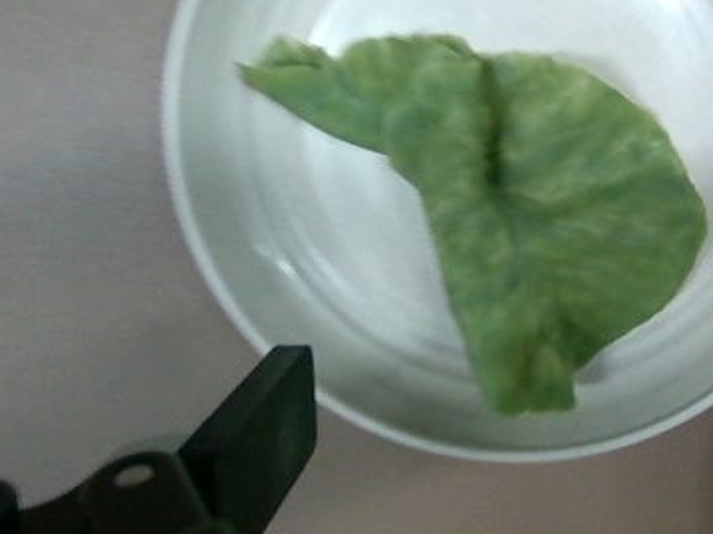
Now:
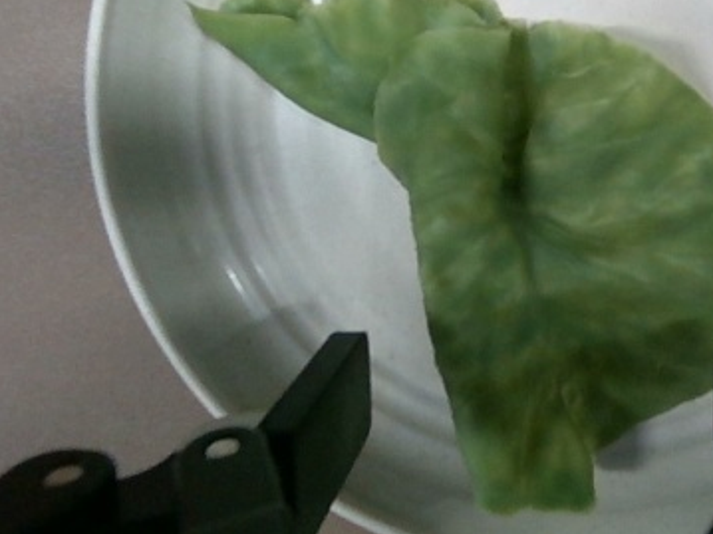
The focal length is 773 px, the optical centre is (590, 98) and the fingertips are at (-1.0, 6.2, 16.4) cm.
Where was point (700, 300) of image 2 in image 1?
[638, 244]
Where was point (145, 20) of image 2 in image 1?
[204, 79]
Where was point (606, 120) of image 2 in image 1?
[556, 119]
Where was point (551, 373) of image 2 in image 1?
[535, 310]
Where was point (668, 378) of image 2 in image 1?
[622, 306]
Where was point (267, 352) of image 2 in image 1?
[314, 322]
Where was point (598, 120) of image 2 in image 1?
[551, 120]
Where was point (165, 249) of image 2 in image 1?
[232, 252]
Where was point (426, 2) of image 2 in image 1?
[416, 46]
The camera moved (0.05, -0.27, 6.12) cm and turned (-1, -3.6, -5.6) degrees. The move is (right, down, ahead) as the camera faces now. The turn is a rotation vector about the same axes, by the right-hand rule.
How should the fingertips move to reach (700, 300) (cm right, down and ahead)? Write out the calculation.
In image 1: (638, 244)
Lens distortion: small
With the camera's turn undone = (638, 244) rotated by (1, 3.6, 5.6) degrees = (673, 237)
Shift in y = 237 - 300 = -63 px
Pixels from centre = 237 - 98 = 139 px
Depth = (focal length · move down - pixels from centre · move ahead) / shift = (773 · (-0.27) - 139 · 6.12) / (-63) = (-208.71 - 850.68) / (-63) = -1059.39 / (-63) = 16.8 cm
Right of the camera = (x - centre x) · depth / focal length = (700 - 590) · 16.8 / 773 = 2.4 cm
Down from the camera = (y - centre y) · depth / focal length = (300 - 98) · 16.8 / 773 = 4.4 cm
Offset = (right, down, depth) - fingertips = (2.4, 4.4, 16.8) - (-1.0, 6.2, 16.4) = (3.4, -1.8, 0.4) cm
If I closed now, would that point be between the fingertips? maybe
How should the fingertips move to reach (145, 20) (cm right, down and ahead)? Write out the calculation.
In image 1: (204, 79)
Lens distortion: small
With the camera's turn undone = (204, 79) rotated by (1, 3.6, 5.6) degrees = (267, 32)
Shift in x = 267 - 145 = 122 px
Pixels from centre = 267 - 590 = -323 px
Depth = (focal length · move right - pixels from centre · move ahead) / shift = (773 · 0.05 - (-323) · 6.12) / 122 = (38.65 - (-1976.76)) / 122 = 2015.41 / 122 = 16.5 cm
Right of the camera = (x - centre x) · depth / focal length = (145 - 590) · 16.5 / 773 = -9.5 cm
Down from the camera = (y - centre y) · depth / focal length = (20 - 98) · 16.5 / 773 = -1.7 cm
Offset = (right, down, depth) - fingertips = (-9.5, -1.7, 16.5) - (-1.0, 6.2, 16.4) = (-8.5, -7.9, 0.1) cm
If I closed now, would that point be between the fingertips? no
